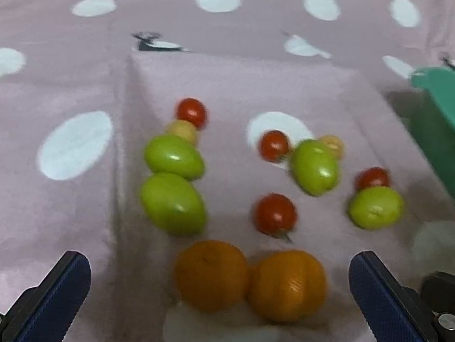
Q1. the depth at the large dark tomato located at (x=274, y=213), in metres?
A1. Approx. 0.216 metres.

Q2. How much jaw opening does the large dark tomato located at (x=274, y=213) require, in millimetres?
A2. Approx. 31 millimetres.

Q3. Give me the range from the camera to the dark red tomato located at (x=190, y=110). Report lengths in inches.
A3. Approx. 10.9 inches.

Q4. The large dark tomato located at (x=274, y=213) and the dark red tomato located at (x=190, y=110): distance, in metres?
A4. Approx. 0.118 metres.

